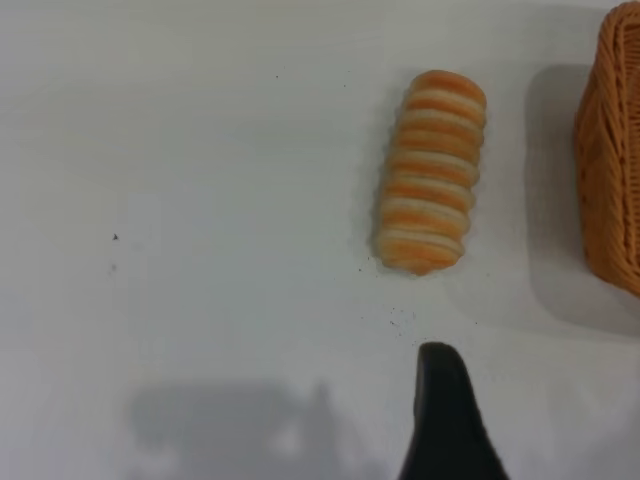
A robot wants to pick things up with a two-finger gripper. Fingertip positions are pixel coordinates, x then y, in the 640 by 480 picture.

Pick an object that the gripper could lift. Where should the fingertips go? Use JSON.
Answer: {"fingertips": [[370, 161], [484, 191]]}

